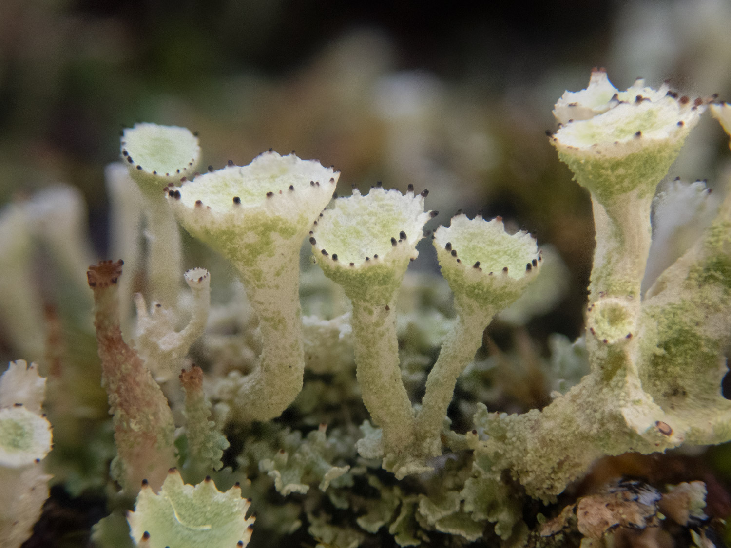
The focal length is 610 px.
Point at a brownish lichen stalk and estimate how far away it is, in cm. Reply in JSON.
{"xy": [130, 391], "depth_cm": 2.9}
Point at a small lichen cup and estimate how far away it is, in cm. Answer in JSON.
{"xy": [621, 188], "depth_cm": 2.6}
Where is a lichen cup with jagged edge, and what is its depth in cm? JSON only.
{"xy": [371, 291], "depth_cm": 2.7}
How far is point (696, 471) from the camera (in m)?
0.033
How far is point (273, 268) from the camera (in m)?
0.028
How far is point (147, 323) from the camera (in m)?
0.032
